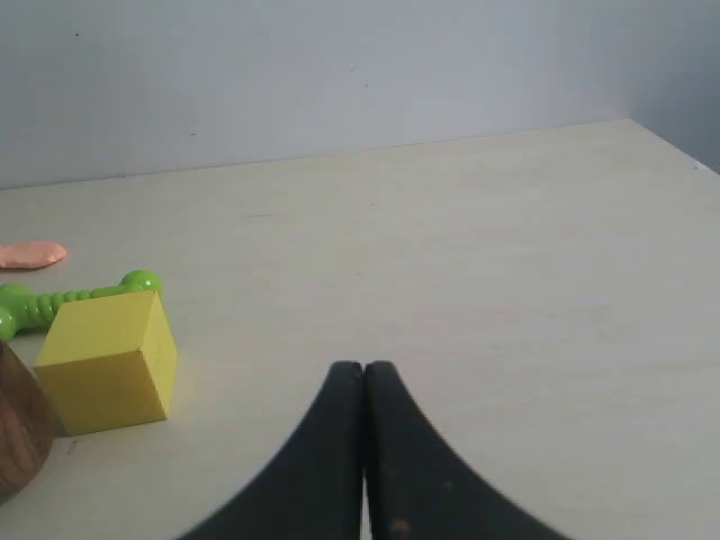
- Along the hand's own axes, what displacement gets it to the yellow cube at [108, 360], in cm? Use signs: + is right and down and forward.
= [-14.3, 10.0, 18.0]
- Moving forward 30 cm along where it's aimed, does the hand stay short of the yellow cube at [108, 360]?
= nope
